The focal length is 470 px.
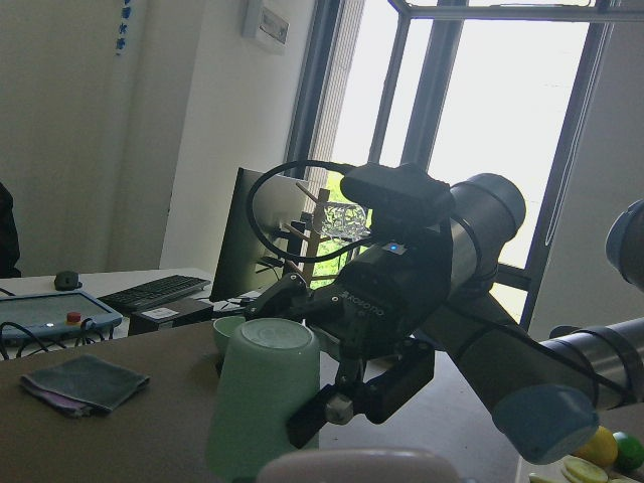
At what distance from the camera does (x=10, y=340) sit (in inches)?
36.75

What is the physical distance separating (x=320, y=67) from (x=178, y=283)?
7.146 feet

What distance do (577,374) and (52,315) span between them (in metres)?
1.068

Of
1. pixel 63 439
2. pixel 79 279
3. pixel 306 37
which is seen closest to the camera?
pixel 63 439

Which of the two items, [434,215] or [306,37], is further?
[306,37]

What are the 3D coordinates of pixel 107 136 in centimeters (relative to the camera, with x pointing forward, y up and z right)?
(249.4, 57.6, -114.8)

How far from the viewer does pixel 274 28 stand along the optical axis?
275.9 centimetres

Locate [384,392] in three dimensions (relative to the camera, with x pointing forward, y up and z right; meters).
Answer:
(0.271, -0.086, 0.036)

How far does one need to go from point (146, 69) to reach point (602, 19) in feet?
6.942

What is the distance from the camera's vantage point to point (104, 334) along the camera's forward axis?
1.085 m

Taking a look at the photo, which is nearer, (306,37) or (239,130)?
(239,130)

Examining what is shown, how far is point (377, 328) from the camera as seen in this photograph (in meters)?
0.322

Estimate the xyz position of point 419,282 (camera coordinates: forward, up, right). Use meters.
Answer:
(0.345, -0.028, 0.071)

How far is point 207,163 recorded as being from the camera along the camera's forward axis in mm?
2602

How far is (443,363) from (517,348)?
690mm

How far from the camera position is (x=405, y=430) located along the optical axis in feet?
2.402

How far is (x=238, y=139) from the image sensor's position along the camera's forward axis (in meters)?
2.781

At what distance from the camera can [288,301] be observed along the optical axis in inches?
13.78

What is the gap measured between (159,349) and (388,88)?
1.050 m

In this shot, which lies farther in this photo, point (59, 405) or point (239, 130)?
point (239, 130)

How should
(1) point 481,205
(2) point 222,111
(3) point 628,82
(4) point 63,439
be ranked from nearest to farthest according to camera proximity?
(1) point 481,205 → (4) point 63,439 → (3) point 628,82 → (2) point 222,111

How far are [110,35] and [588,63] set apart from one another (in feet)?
8.188

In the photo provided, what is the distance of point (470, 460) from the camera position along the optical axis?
68.3 centimetres
